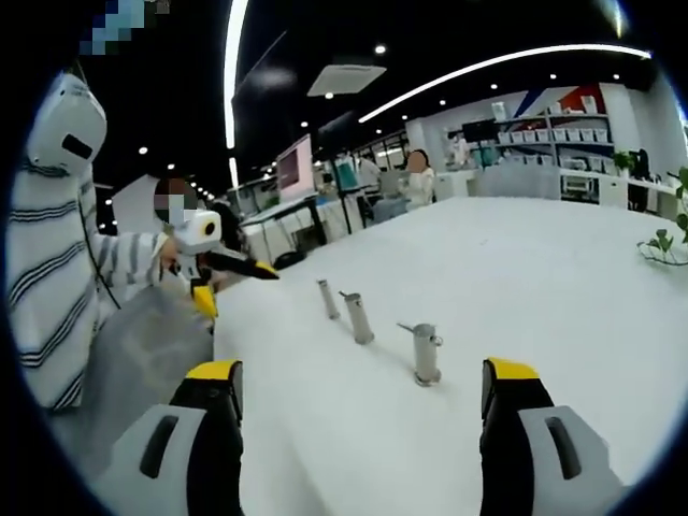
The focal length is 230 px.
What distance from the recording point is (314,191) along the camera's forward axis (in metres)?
0.814

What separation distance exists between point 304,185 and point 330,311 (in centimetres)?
66.1

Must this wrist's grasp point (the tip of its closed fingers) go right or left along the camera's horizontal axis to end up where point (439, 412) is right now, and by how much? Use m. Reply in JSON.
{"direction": "right", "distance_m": 0.068}

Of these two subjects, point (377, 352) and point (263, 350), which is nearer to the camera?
point (377, 352)

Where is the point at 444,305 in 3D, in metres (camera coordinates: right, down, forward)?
(0.126, 0.061, 0.301)

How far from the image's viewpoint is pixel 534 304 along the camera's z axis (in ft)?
0.763

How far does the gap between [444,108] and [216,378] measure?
6.119 meters

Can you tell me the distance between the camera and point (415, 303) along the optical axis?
328mm

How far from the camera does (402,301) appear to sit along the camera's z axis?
343mm

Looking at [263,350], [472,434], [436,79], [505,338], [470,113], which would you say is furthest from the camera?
[470,113]

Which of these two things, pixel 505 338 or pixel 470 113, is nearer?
pixel 505 338

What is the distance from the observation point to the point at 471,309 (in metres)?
0.275

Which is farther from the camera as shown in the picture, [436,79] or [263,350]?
[436,79]

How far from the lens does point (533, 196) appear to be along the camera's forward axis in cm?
76.2

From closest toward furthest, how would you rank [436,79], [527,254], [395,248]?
[527,254] → [395,248] → [436,79]

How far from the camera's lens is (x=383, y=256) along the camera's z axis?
0.547 meters

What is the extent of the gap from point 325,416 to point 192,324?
0.323m

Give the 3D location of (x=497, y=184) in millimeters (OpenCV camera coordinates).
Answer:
(704, -389, 927)

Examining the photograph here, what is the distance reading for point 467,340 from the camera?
0.744 feet

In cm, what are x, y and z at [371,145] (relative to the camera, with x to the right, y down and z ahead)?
(42.4, -303.1, 536.1)

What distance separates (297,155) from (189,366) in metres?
0.855

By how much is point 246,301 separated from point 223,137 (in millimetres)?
4507

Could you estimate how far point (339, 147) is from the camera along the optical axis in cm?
193.4

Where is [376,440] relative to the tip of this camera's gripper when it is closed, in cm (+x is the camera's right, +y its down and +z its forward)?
(1.4, 8.5, 2.2)

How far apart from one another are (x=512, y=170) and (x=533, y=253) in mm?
751

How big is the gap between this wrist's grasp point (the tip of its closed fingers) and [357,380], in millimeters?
114

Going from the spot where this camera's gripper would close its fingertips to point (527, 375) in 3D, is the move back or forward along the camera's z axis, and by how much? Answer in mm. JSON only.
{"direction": "back", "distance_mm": 27}
